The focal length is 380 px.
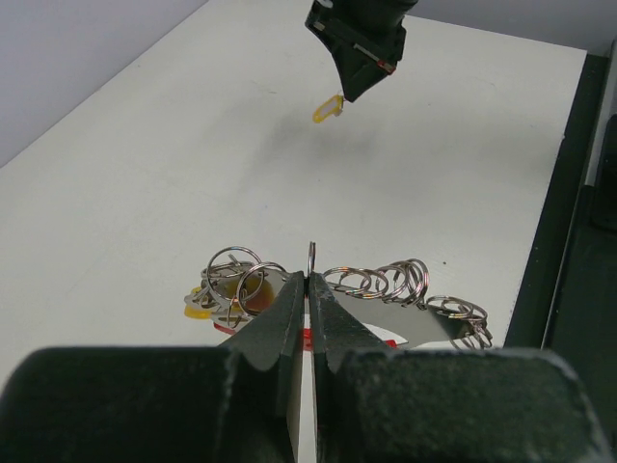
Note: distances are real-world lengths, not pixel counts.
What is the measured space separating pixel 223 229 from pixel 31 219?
0.261 metres

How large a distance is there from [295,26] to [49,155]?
472 millimetres

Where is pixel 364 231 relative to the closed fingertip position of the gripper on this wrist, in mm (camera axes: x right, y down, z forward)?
(65, -25, 294)

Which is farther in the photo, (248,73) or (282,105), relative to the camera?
(248,73)

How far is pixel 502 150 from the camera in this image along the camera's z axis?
497 millimetres

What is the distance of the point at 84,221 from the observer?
1.574 ft

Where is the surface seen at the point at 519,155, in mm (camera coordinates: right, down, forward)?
(272, -107, 491)

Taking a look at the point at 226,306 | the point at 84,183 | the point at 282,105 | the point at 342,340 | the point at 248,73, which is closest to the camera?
the point at 342,340

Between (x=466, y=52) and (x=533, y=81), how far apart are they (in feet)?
0.386

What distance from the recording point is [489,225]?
43.7 cm

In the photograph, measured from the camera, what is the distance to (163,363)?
3.4 centimetres

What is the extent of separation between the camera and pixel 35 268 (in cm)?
44.4

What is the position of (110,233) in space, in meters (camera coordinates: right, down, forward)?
(-0.248, -0.004, 0.466)

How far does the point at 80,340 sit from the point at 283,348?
400 mm

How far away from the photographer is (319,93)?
23.15 inches

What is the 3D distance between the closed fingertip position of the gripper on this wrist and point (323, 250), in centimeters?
28.3

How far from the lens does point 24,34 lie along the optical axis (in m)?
0.521

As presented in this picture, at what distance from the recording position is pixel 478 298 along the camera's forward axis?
1.280 ft

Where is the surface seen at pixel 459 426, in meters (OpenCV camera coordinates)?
(0.012, 0.015, 0.030)

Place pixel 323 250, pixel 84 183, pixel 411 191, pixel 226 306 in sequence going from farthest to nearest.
pixel 84 183 > pixel 411 191 > pixel 323 250 > pixel 226 306

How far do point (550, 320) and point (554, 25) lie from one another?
53.7 centimetres

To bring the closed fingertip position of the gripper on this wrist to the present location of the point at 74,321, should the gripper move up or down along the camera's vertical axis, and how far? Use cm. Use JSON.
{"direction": "down", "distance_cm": 7.4}

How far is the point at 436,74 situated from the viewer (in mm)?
591

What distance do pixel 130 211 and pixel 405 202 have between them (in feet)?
1.141

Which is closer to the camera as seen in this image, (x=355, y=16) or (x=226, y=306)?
(x=226, y=306)

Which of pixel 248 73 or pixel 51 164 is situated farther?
pixel 248 73

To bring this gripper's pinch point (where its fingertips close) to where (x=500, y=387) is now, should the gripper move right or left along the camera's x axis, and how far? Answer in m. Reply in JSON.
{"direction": "right", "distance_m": 0.018}
